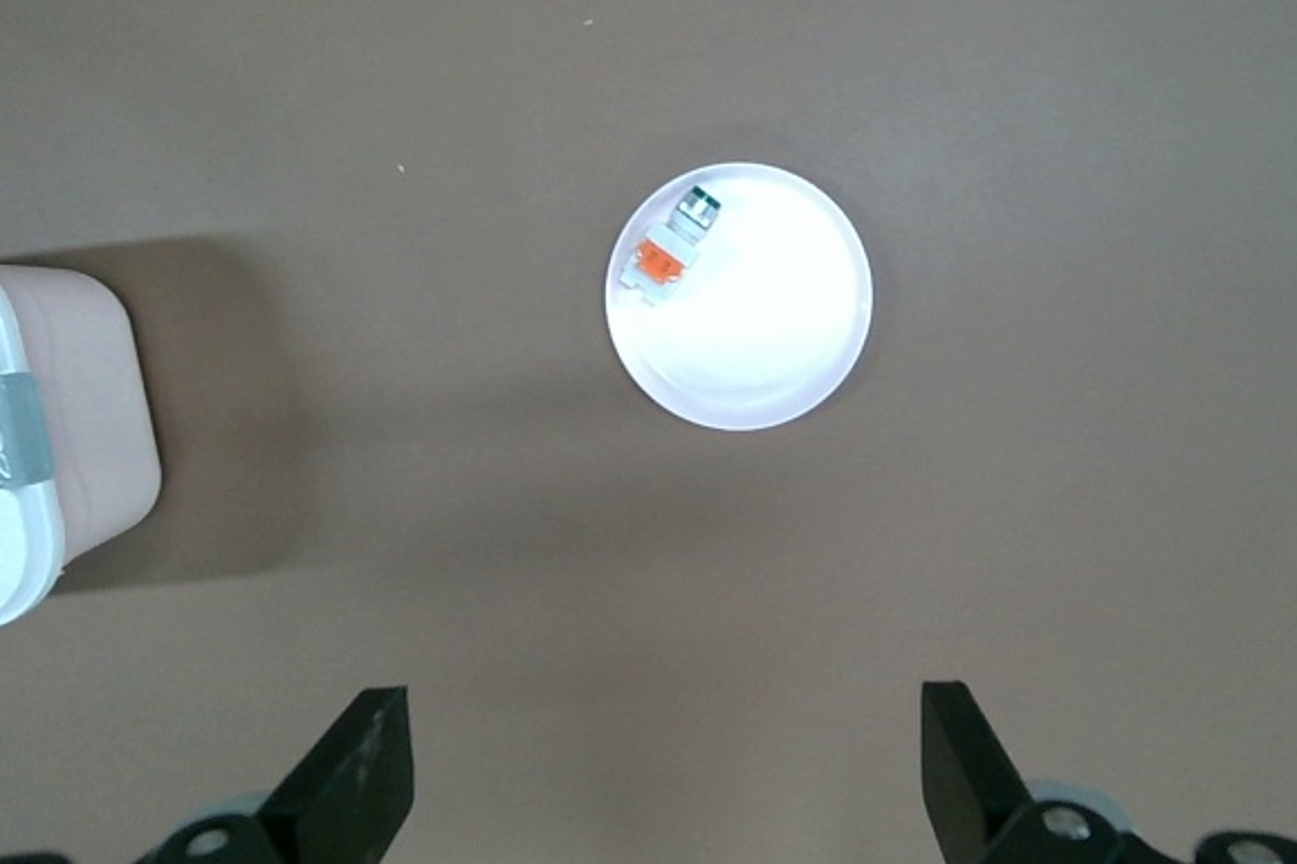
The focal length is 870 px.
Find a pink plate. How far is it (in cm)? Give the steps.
Location: (775, 328)
Endpoints: (738, 164), (738, 432)
Size in pixels = 432 - 164 = 268 px
Real size ≈ 18.6 cm
Distance from the camera = focal length * real size / size in pixels = 870 * 18.6 / 268 = 60.4 cm
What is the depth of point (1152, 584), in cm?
63.4
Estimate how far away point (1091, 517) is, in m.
0.628
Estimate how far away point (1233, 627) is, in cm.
63.6
